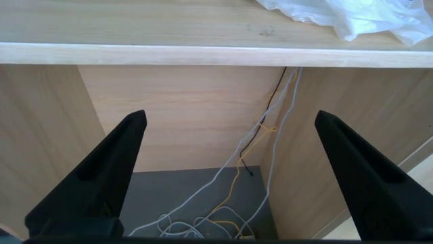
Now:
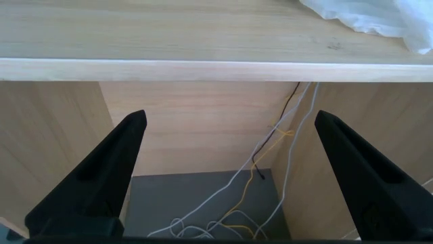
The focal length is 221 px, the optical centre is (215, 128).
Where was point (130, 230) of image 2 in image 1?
hidden
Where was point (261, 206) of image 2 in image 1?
[248, 202]
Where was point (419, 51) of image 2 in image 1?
[345, 38]
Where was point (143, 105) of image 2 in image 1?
[128, 102]
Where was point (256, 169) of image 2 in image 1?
[244, 166]
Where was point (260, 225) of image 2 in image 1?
[246, 220]
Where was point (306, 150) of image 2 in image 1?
[289, 145]
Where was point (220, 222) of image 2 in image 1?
[207, 218]
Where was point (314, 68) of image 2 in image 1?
[242, 52]
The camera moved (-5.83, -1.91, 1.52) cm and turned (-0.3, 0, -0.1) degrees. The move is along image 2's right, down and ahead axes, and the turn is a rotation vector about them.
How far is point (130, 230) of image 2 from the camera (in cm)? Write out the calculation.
Same point in image 1: hidden, so can't triangulate
Depth by eye: about 94.1 cm
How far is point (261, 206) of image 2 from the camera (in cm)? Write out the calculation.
Same point in image 1: (248, 202)
Lens distortion: small
Corrected for the turn = (248, 202) rotated by (0.3, 0, 0.1) degrees = (248, 201)
Shift in x = 248 - 261 = -13 px
Pixels from centre = 248 - 215 = 33 px
Depth = (focal length * move right - pixels from centre * move ahead) / shift = (221 * (-5.83) - 33 * 1.52) / (-13) = (-1288.43 - 50.16) / (-13) = -1338.59 / (-13) = 103.0 cm
